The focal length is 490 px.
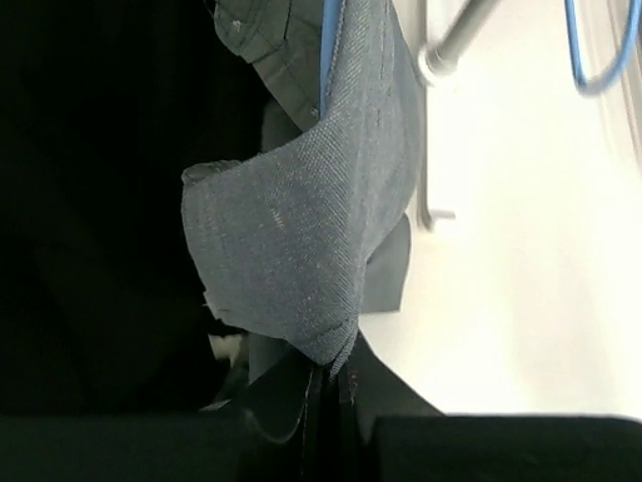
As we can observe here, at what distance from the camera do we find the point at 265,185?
9.2 cm

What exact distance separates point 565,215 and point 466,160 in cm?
13.0

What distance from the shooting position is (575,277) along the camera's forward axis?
0.523 metres

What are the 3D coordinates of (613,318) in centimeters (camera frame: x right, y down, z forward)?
(32.3, 8.6, 51.9)

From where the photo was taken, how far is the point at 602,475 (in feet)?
0.100

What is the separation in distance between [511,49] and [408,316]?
0.350 meters

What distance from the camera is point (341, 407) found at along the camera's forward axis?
7.7cm

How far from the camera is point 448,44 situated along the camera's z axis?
0.488 metres

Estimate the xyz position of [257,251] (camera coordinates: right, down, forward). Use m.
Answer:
(-0.013, 0.002, 0.099)

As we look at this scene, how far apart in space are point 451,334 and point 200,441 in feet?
1.571

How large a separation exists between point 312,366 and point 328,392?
0.010m

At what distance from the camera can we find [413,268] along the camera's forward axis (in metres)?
0.494

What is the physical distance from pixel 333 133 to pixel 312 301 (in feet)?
0.109

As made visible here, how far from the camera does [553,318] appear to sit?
50.7cm

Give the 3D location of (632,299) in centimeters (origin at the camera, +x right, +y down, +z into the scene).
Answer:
(35.0, 6.6, 52.9)

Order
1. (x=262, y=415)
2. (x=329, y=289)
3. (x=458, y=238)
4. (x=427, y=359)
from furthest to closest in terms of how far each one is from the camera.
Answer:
(x=458, y=238), (x=427, y=359), (x=329, y=289), (x=262, y=415)

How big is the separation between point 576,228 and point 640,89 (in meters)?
0.221

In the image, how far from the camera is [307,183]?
0.089 meters

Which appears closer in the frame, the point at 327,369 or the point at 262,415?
the point at 262,415

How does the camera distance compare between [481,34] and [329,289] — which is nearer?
[329,289]

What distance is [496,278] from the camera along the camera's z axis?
507mm

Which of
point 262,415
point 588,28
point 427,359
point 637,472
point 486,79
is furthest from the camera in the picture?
point 588,28

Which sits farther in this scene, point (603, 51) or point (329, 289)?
point (603, 51)
